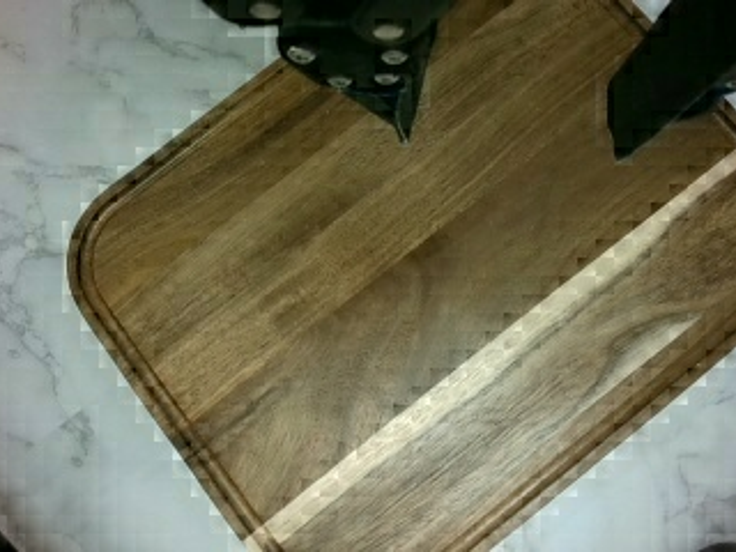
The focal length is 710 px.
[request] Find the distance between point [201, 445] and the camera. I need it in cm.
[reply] 42.5cm
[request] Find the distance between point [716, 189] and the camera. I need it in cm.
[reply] 43.1cm
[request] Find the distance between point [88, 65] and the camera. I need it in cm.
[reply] 47.6cm
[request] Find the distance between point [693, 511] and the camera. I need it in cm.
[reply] 40.4cm
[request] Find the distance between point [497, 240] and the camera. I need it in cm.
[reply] 43.3cm
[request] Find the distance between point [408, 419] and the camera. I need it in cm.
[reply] 41.8cm
